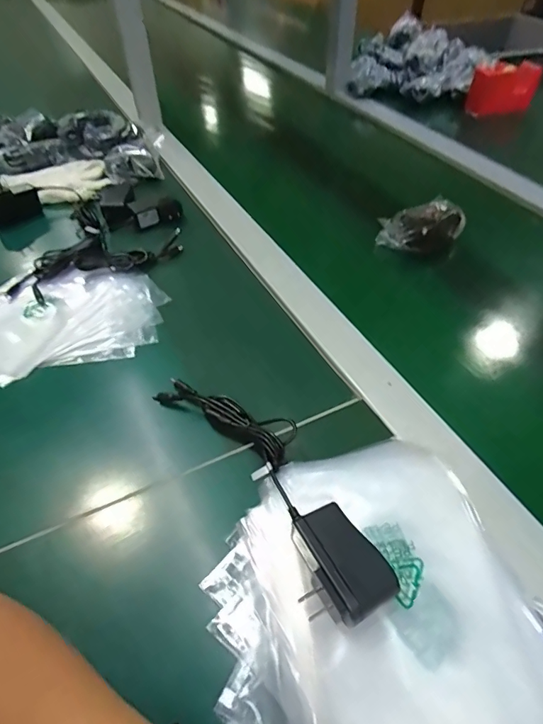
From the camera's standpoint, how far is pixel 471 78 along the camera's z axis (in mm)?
1000

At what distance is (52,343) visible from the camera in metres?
0.503

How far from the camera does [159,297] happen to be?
1.792 ft

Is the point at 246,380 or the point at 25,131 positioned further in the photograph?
the point at 25,131

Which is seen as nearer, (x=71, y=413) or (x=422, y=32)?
(x=71, y=413)

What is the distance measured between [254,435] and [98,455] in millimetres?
260

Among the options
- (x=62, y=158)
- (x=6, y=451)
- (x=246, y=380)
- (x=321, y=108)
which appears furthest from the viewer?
(x=321, y=108)

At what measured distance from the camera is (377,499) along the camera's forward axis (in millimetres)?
354

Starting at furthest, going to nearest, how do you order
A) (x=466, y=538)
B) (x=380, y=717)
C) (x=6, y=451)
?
(x=6, y=451) > (x=466, y=538) > (x=380, y=717)

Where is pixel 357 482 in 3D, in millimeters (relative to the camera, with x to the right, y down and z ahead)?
(70, 98, 364)

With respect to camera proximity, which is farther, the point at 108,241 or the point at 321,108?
the point at 321,108

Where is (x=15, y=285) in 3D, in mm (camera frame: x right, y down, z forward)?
(-317, -95, 566)

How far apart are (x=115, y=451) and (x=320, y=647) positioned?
0.374m

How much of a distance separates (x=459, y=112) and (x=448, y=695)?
1.127 metres

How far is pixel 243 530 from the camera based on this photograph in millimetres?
351

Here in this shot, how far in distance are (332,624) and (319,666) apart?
0.025m

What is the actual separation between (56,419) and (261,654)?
34.5 cm

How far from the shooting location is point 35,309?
1.759 ft

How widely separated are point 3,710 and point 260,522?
0.190m

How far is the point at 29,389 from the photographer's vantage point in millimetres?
472

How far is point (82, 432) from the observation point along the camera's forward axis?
1.756 feet

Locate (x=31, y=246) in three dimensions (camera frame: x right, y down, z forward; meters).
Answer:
(-0.338, -0.161, 0.644)

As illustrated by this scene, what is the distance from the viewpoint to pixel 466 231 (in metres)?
0.655
